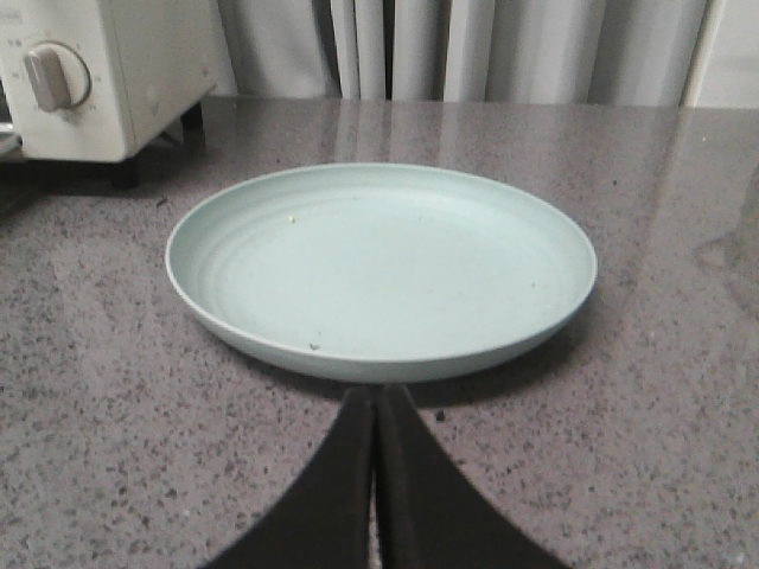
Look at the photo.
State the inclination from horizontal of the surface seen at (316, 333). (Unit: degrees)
1 deg
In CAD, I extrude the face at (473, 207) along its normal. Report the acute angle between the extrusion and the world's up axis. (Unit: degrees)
38 deg
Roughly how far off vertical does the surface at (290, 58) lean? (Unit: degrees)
1 deg
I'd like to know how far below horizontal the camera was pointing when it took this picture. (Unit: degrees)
31 deg
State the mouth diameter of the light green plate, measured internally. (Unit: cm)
19.5 cm
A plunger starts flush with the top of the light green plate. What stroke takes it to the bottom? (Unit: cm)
2.4 cm
